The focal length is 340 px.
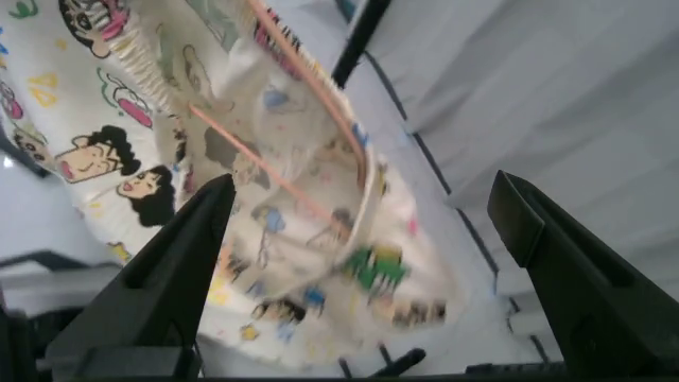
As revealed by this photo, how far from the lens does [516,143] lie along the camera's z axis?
3.986 feet

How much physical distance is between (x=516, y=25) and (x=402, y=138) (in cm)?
60.5

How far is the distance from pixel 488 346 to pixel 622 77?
95.2 centimetres

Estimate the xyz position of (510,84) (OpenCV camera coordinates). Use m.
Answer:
(0.612, -0.371, 1.200)

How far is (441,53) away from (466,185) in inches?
20.88

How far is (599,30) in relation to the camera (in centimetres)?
93.6

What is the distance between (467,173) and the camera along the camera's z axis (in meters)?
1.426

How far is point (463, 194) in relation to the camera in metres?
1.406

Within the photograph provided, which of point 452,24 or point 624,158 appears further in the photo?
point 452,24

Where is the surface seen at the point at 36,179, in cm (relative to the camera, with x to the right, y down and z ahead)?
(-79.4, -2.8, 90.8)

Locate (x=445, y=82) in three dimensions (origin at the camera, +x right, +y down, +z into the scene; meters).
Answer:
(0.439, -0.435, 1.386)

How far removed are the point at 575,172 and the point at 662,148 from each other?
0.741 feet

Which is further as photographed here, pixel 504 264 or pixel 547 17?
pixel 504 264

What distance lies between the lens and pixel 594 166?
1.040m

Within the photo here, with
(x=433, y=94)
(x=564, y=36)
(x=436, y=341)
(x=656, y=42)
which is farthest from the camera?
(x=433, y=94)

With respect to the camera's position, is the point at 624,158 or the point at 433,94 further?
the point at 433,94

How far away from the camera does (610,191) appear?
101.9cm

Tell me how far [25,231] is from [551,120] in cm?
152.2

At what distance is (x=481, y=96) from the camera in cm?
130.9

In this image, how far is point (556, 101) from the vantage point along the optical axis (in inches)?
42.53

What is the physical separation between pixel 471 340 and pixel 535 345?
289mm

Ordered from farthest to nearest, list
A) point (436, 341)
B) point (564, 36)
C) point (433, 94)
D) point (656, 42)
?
point (433, 94)
point (436, 341)
point (564, 36)
point (656, 42)

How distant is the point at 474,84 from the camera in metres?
1.319
